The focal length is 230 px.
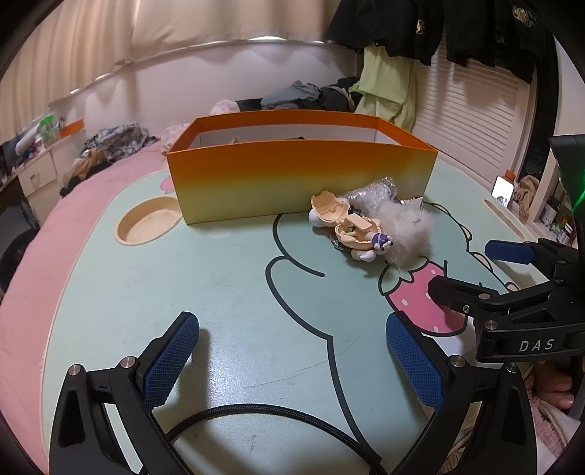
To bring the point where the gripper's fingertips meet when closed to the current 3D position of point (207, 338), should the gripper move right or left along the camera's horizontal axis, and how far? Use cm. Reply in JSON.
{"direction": "left", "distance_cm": 4.6}

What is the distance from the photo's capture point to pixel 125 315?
0.112 m

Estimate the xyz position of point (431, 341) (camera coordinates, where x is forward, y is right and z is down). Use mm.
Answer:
(73, 57, 38)

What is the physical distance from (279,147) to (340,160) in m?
0.049

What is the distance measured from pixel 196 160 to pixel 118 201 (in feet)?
0.547

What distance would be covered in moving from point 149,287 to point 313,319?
0.364 feet

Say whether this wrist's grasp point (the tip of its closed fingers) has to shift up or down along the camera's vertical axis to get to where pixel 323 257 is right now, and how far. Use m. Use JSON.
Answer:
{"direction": "up", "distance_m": 0.029}

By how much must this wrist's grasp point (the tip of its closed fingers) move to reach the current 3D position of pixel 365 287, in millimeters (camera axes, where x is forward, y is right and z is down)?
(8, 47, -10)

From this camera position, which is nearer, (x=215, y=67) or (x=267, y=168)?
(x=267, y=168)

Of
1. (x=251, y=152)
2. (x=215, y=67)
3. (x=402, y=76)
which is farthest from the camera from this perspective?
(x=215, y=67)

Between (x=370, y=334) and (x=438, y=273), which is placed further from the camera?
(x=438, y=273)

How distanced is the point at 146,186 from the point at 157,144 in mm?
1148

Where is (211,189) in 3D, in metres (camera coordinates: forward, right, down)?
(0.158, -0.061, -0.044)

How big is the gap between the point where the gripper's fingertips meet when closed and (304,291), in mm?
12

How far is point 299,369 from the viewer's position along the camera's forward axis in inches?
3.92

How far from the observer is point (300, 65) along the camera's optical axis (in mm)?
1042

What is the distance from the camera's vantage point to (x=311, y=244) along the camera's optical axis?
0.167 metres

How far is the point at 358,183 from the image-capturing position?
0.182 meters

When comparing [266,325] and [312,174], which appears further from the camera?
[312,174]

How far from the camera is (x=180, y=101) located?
3.288 ft

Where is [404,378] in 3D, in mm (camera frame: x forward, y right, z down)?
(93, 58, 68)

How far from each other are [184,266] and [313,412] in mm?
124

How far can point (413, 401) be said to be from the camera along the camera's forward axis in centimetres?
8.2

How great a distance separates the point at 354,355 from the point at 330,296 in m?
0.040

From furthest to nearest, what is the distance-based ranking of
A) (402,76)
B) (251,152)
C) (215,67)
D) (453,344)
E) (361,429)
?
(215,67) → (402,76) → (251,152) → (453,344) → (361,429)

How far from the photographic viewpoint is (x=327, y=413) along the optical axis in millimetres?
82

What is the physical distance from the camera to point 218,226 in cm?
17.9
